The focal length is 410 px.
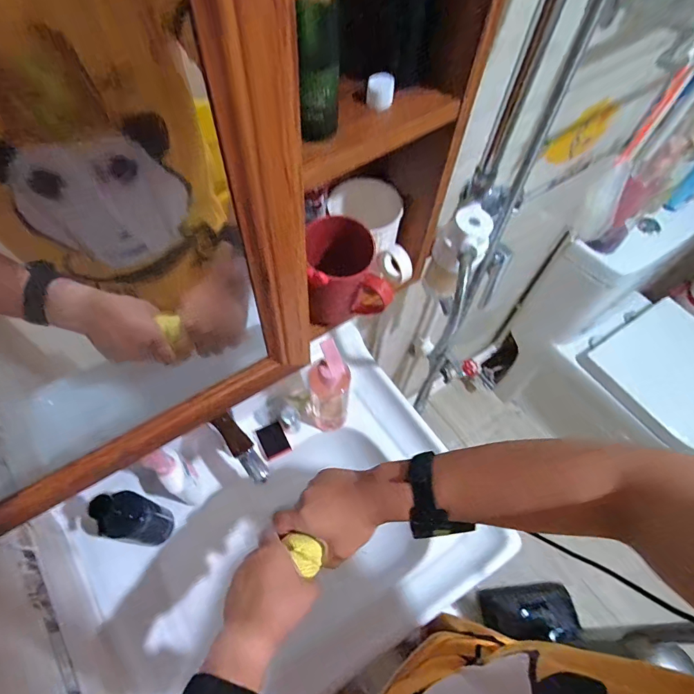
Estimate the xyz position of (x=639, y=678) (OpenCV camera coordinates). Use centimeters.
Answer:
(19.7, 22.8, 27.3)

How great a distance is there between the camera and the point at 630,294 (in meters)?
1.368

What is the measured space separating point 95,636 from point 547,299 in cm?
135.4

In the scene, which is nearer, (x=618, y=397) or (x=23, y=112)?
(x=23, y=112)

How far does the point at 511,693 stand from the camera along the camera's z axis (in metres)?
0.314

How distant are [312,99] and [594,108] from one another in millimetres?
655

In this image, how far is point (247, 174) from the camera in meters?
0.265

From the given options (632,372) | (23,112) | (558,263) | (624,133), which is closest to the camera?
(23,112)

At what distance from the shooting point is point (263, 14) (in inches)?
8.17

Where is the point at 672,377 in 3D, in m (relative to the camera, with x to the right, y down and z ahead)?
(1.057, 0.120, 1.458)

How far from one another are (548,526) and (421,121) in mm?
361

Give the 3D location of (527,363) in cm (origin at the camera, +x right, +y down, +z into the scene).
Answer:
(62.6, 7.8, 153.1)

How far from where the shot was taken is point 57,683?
1.307 ft

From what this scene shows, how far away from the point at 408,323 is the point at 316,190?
0.666 m

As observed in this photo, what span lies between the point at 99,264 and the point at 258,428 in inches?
15.61

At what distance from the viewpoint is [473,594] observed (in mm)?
1324

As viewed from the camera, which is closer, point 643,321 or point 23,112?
point 23,112

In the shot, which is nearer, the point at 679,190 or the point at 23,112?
the point at 23,112

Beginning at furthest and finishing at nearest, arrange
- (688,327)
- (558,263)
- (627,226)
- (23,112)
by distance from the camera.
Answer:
1. (688,327)
2. (558,263)
3. (627,226)
4. (23,112)

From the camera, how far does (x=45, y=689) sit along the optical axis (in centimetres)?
37.8

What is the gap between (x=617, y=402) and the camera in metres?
1.253

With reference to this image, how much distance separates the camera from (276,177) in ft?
0.910

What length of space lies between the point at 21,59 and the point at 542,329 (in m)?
1.385
